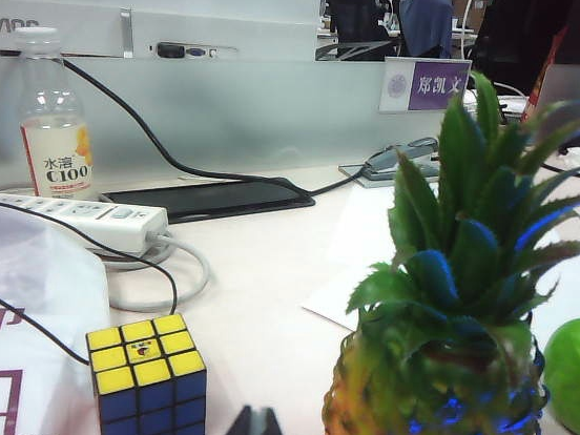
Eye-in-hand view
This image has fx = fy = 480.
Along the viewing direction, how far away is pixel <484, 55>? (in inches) 45.0
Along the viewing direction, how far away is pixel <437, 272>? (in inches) 6.7
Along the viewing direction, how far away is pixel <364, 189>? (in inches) 27.8
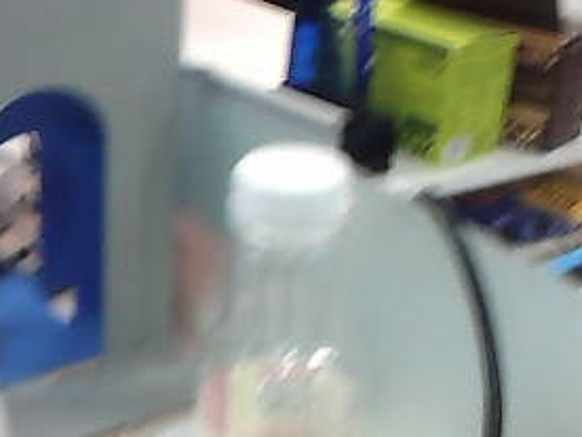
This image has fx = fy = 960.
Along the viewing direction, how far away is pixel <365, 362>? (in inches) 17.9
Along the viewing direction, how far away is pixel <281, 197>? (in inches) 12.4
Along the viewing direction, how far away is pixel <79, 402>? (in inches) 20.6
